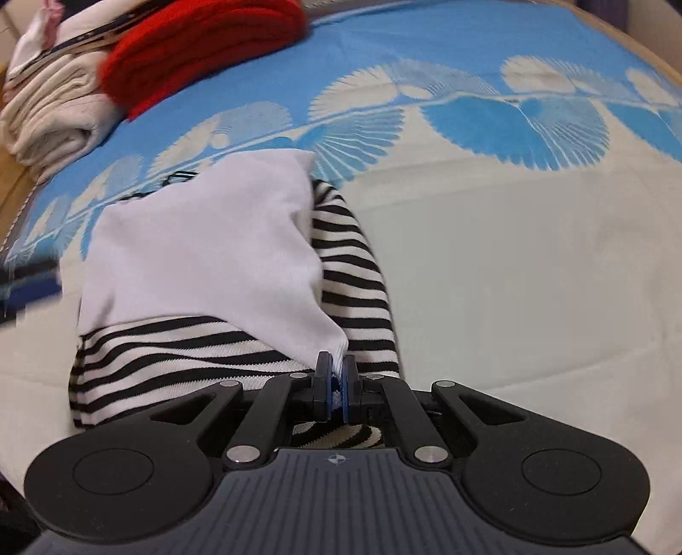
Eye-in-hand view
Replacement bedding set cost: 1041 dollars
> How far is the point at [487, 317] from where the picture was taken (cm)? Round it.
21 centimeters
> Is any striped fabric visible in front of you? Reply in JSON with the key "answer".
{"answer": "yes"}
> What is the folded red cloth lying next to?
The folded red cloth is next to a stack of folded cream-coloured fabric.
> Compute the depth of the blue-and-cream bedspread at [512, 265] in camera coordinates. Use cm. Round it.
22 centimeters
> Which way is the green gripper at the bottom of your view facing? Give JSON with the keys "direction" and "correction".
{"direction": "forward, away from the camera", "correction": "The gripper is black and dark grey, not green."}
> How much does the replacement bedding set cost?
The replacement bedding set costs 1041 dollars.
